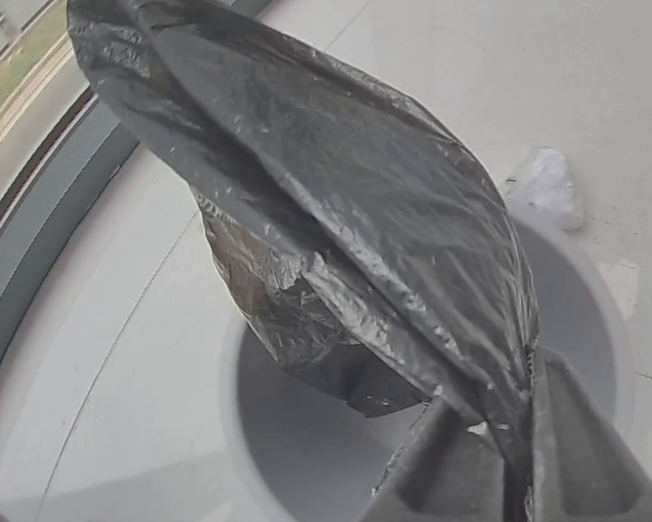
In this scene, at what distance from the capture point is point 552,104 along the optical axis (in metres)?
0.496

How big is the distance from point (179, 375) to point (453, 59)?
530mm

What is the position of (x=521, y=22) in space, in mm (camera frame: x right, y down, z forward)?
(280, -359, 536)

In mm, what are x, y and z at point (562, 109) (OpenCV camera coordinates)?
(312, -197, 492)

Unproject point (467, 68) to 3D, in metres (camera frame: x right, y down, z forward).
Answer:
(0.185, -0.264, 0.534)

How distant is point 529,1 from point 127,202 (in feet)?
2.186

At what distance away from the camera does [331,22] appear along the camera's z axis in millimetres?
597

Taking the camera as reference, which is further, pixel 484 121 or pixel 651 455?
pixel 484 121

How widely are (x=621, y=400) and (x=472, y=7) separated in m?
0.595

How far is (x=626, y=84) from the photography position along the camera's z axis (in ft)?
1.570

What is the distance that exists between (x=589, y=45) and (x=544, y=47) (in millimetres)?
79

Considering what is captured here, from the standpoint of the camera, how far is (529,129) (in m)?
0.496

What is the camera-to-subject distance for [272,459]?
24.5cm

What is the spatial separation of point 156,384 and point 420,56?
0.533m

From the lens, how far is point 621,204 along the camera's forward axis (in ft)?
1.471

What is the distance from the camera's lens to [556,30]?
1.712 ft

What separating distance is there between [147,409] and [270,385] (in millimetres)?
328

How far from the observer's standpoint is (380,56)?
565 mm

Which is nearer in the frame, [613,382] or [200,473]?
[613,382]

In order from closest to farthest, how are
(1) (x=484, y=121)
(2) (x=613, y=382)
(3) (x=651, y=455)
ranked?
(2) (x=613, y=382) → (3) (x=651, y=455) → (1) (x=484, y=121)

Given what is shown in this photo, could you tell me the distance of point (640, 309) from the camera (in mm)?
419

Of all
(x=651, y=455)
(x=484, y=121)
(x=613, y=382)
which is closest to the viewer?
(x=613, y=382)
